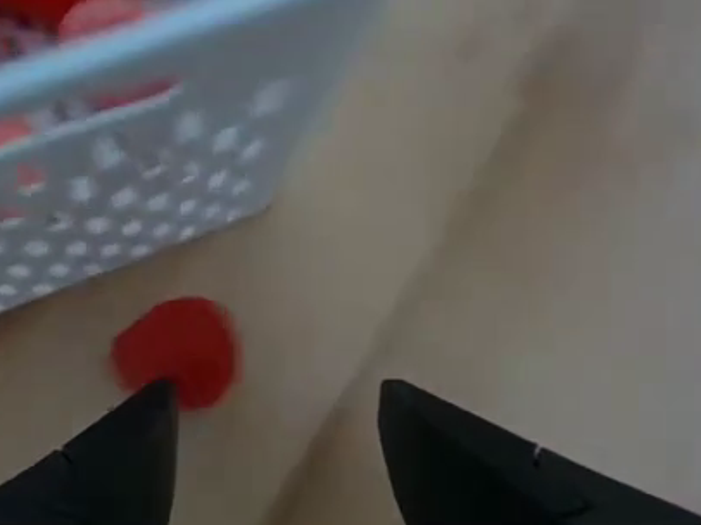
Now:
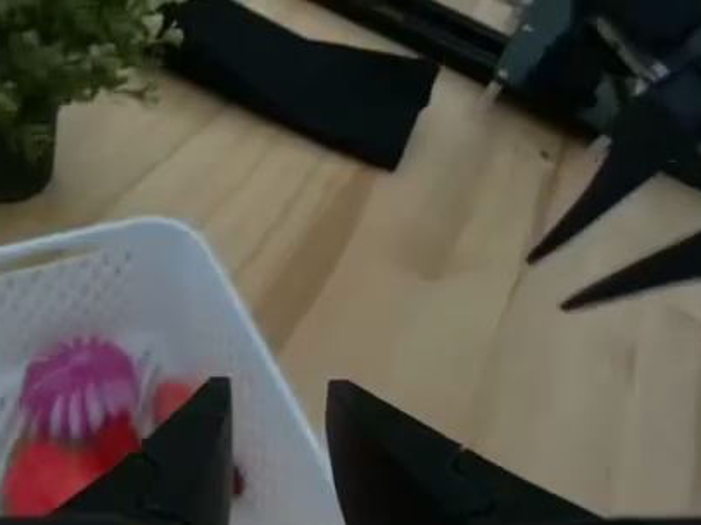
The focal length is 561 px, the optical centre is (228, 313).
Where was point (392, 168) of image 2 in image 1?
out of view
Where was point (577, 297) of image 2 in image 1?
moved
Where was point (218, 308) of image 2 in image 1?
out of view
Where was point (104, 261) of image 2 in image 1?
out of view
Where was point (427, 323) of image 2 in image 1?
out of view
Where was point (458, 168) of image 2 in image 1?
out of view
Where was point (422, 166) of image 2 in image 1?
out of view
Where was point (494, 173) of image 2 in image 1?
out of view
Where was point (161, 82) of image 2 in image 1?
out of view
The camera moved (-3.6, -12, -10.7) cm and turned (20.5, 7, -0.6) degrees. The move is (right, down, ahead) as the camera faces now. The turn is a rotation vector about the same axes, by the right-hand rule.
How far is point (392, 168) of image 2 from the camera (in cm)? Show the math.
Same point in image 1: out of view, so can't triangulate
Estimated depth ≈ 43.7 cm
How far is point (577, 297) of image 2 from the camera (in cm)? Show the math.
Same point in image 1: it moved, so can't triangulate
Estimated depth ≈ 24.9 cm
